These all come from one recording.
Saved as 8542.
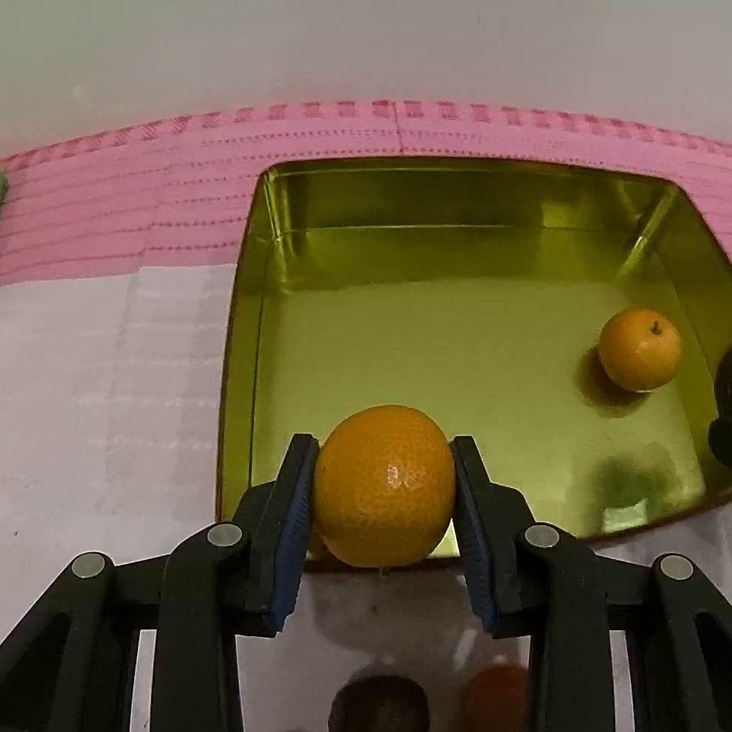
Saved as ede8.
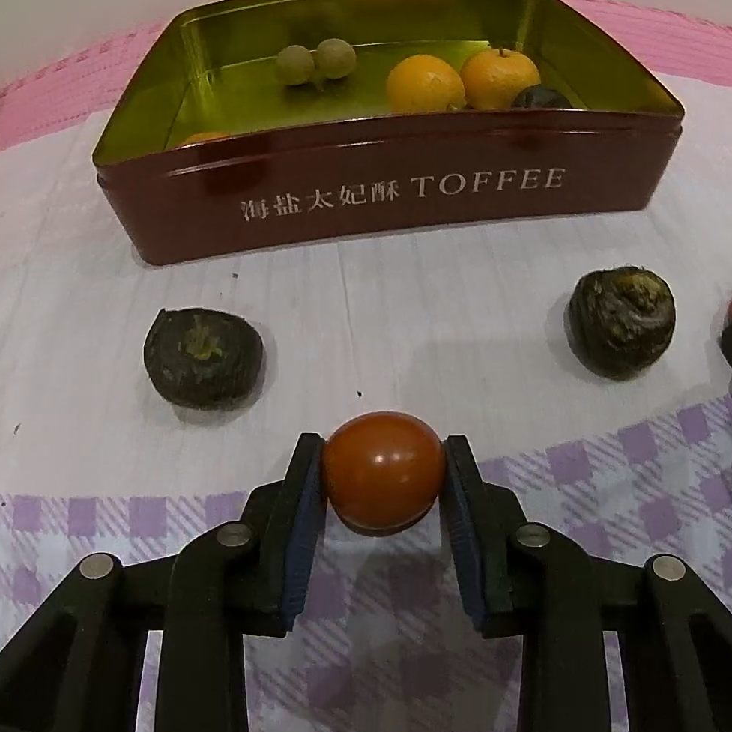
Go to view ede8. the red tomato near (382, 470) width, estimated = 1.1 inches
